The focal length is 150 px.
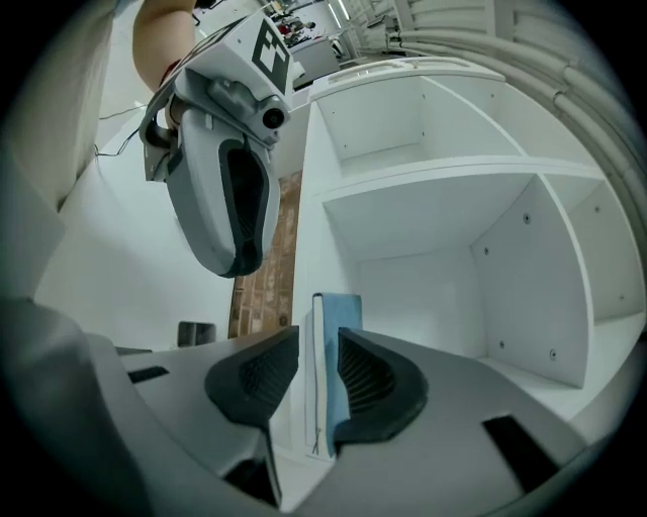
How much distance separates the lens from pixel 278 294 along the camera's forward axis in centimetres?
51.1

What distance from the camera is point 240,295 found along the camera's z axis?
0.580 meters

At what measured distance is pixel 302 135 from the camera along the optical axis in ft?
1.435

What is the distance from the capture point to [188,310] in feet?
1.209

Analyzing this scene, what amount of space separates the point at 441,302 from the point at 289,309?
0.420 m

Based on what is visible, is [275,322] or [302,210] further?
[275,322]

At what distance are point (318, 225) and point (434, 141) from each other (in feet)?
1.548

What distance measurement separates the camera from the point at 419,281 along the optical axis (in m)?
0.305

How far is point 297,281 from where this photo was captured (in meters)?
0.143

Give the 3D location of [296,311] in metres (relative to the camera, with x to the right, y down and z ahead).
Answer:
(-0.022, 0.051, 0.133)

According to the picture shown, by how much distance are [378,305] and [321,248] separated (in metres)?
0.236

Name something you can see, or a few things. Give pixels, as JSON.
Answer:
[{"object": "book", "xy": [339, 309]}]

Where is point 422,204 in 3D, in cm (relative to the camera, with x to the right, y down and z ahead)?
(12.6, -6.3, 16.5)

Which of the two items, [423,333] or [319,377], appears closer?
[319,377]

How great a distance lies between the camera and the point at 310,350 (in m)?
0.127

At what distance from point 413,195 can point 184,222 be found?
0.205 metres

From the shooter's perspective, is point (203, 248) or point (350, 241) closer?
point (203, 248)

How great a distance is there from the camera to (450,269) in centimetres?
28.2
